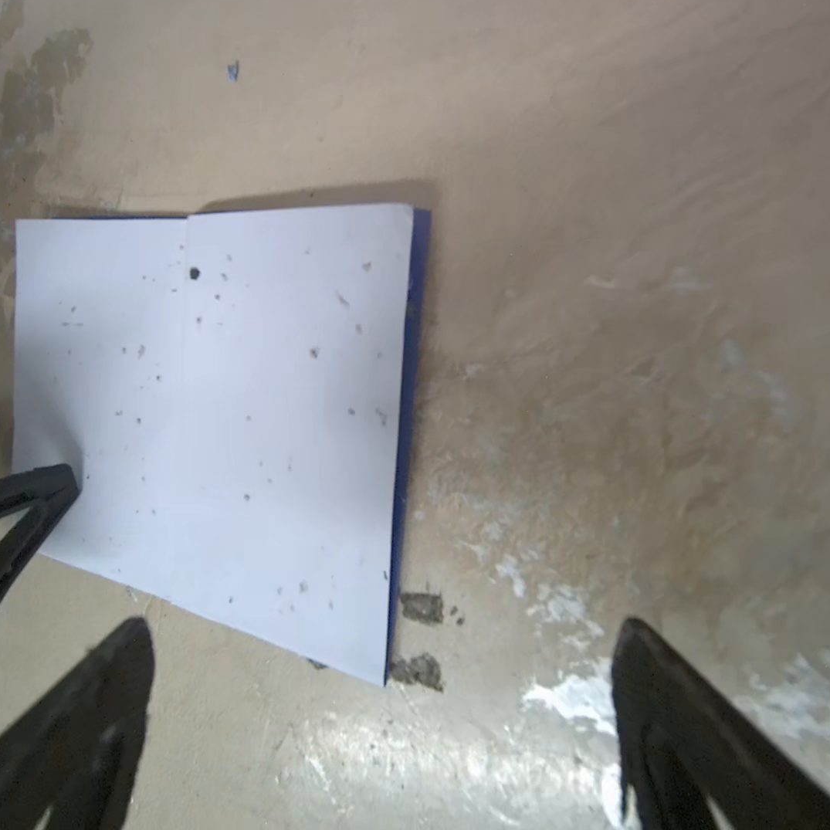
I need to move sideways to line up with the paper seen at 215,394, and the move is 6 cm left.
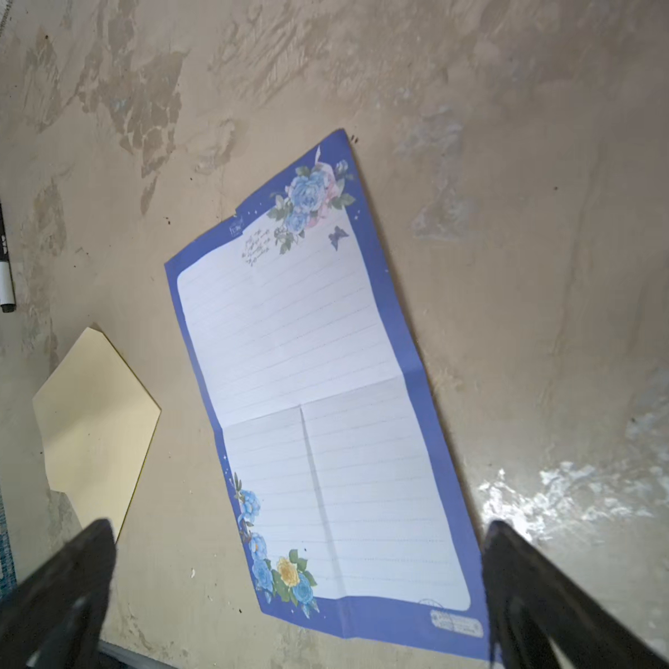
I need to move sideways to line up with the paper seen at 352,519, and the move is 3 cm right.
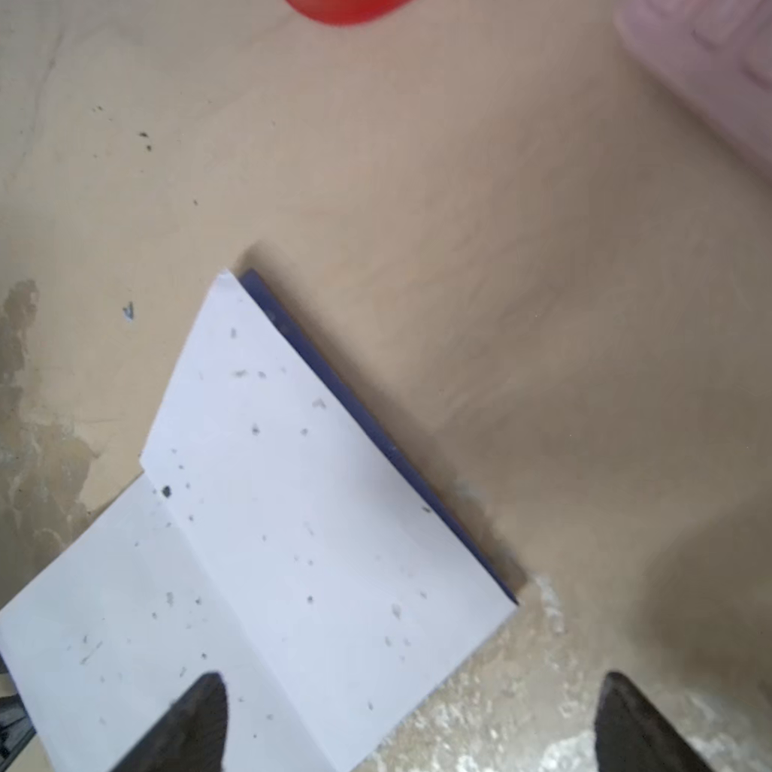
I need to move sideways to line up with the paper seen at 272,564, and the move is 5 cm left.
